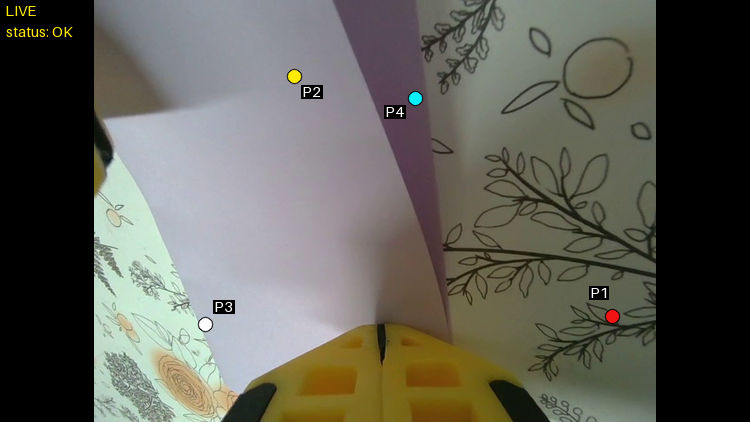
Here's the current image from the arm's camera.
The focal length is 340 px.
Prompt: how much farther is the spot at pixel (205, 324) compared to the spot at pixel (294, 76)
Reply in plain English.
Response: The spot at pixel (205, 324) sits 5.9 cm further back.

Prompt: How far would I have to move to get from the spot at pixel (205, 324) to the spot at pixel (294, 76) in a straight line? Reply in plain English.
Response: It's about 10.5 cm.

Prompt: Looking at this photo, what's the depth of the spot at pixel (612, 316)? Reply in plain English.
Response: About 6.5 cm.

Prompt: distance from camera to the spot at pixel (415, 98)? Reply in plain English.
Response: 6.5 cm.

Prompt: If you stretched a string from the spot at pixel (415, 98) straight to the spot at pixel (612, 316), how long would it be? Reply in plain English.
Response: About 5.6 cm apart.

